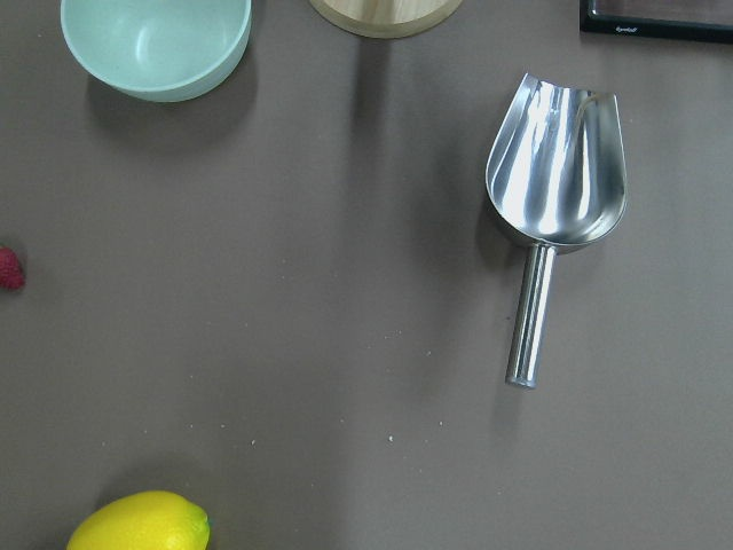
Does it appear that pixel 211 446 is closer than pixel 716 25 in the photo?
Yes

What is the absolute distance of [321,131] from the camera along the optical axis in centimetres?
41.2

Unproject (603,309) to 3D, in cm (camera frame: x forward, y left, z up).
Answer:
(38.7, -17.2, -2.7)

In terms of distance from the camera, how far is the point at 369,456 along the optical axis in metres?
0.372

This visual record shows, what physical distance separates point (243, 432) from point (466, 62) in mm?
329

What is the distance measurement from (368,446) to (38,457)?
235 mm

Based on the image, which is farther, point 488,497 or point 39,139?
point 39,139

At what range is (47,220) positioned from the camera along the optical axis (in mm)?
403

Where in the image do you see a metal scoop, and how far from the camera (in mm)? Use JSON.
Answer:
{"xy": [556, 183], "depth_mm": 379}

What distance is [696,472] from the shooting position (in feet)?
1.206

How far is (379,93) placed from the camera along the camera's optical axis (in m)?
0.416

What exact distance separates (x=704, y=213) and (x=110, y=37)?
0.467 m

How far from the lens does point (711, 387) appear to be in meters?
0.377

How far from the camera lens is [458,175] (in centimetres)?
40.5

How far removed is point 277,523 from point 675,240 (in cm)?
35.3

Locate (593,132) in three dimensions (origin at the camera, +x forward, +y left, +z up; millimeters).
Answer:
(385, -164, 103)

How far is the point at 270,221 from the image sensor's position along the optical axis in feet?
1.314
